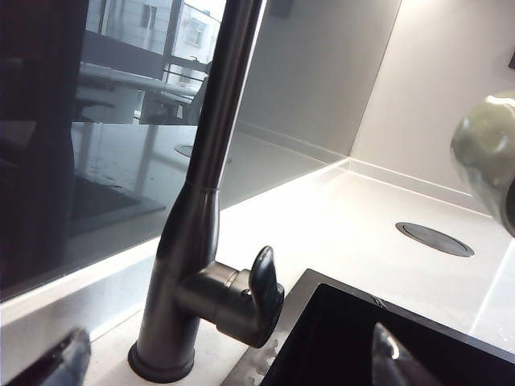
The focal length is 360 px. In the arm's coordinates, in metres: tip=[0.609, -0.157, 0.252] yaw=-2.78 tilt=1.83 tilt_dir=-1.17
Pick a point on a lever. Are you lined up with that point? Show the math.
Lever: at (262, 285)
Where the gripper would land if it went straight down: below the picture
Offset right in the picture ≈ 0.013 m
Offset up in the picture ≈ 0.080 m
Picture right, in the arm's axes = (cos(yaw), sin(yaw)) = (cos(-2.78), sin(-2.78)) = (-0.935, -0.354)
Picture up, in the arm's axes = (-sin(yaw), cos(yaw)) = (0.354, -0.935)
Move = offset right × picture right + offset up × picture up = 0.013 × (-0.935, -0.354) + 0.080 × (0.354, -0.935) = (0.016, -0.079) m
New position = tip + move = (0.609, -0.157) + (0.016, -0.079) = (0.625, -0.236) m
Distance to move = √(0.016² + (-0.079)²) = 0.081 m
Lined up (within 0.02 m)? 0.081 ≥ 0.02, so no
